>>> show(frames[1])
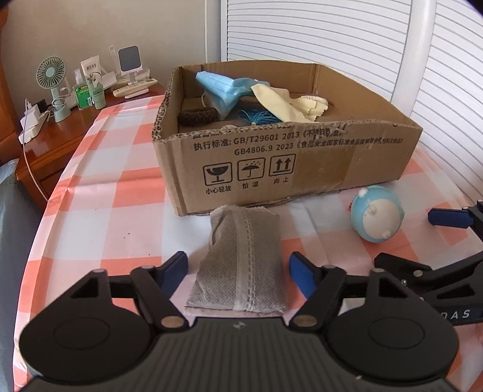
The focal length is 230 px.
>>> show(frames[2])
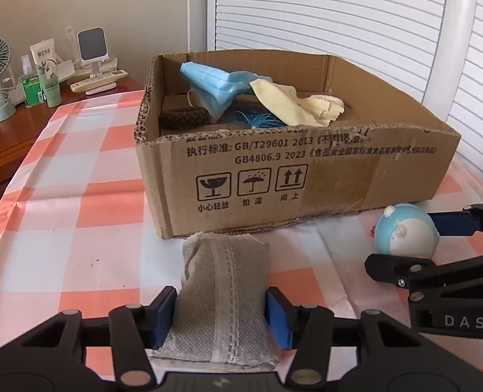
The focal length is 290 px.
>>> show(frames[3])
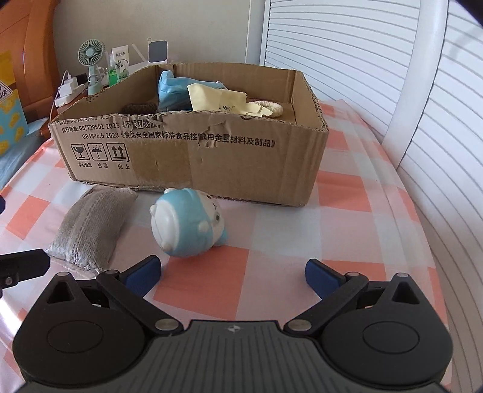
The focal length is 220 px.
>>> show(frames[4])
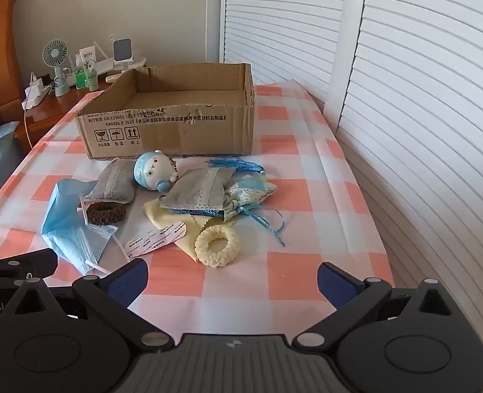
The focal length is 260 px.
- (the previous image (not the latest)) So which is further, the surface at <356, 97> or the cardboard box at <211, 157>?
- The surface at <356, 97> is further.
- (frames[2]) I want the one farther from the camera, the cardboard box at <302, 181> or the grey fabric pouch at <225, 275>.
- The cardboard box.
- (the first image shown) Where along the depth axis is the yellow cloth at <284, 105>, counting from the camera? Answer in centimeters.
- Roughly 25.0 cm.
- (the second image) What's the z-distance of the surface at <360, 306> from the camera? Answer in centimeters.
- The camera is 15.9 cm from the surface at <360, 306>.
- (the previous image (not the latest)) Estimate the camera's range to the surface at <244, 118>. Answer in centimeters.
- It's 13.7 cm away.
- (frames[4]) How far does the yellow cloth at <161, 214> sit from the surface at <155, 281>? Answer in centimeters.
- That's roughly 7.9 cm.
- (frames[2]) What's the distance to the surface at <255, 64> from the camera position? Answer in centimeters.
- Roughly 36.3 cm from the viewpoint.
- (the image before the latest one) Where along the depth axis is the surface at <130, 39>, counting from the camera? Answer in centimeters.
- Depth: 65.6 cm.
